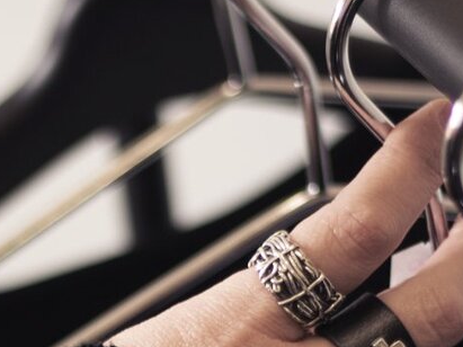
In real life, the ornate silver ring at (295, 281) is about 2 centimetres long.
Straight-line distance, the black band ring at (375, 346) to the ornate silver ring at (295, 281): 2 centimetres.
